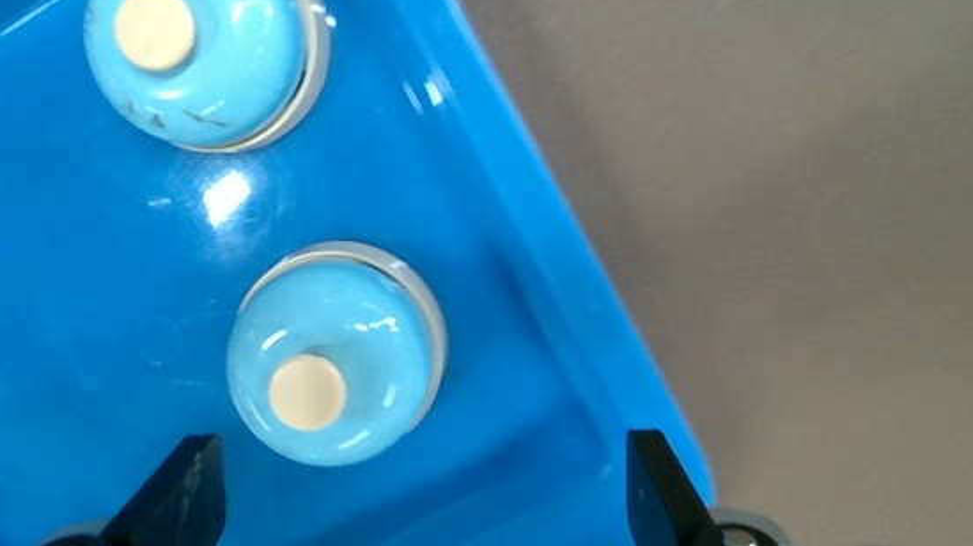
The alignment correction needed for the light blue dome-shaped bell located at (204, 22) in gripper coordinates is 5.5 cm left and 10.1 cm up.
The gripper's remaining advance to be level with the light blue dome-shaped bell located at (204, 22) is 1.9 cm.
